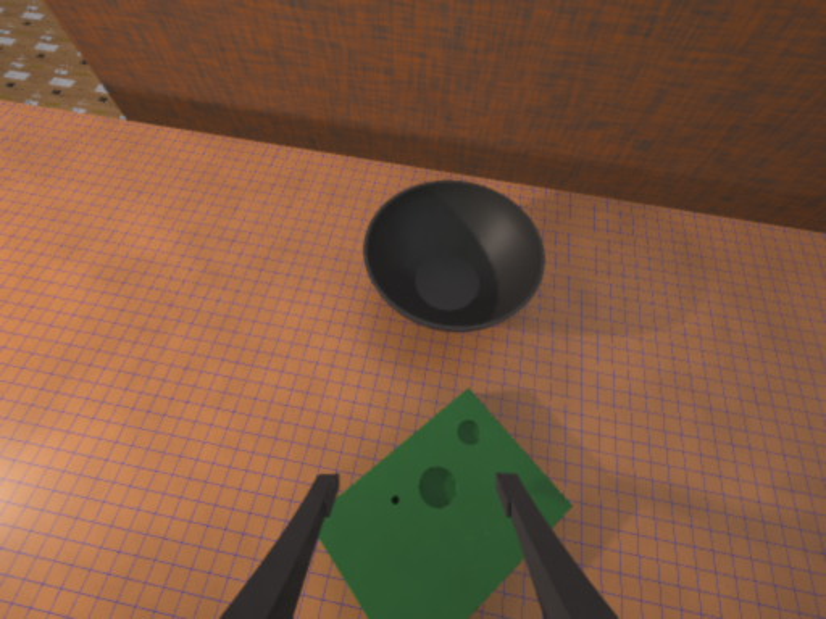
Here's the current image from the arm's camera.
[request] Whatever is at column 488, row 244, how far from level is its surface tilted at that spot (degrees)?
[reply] 46 deg
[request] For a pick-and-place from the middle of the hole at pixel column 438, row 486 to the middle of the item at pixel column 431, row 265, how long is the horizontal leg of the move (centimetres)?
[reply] 12.8 cm
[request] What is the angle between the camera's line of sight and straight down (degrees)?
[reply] 27 deg
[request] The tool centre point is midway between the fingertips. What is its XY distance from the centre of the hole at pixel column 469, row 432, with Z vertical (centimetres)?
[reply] 3.9 cm
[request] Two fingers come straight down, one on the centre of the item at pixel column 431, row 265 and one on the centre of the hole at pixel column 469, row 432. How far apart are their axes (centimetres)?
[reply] 10.1 cm
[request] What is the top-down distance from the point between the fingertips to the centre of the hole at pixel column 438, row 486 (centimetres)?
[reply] 1.2 cm
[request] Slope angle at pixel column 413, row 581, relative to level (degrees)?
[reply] 0 deg
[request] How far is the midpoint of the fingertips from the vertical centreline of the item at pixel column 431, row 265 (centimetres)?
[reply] 12.9 cm
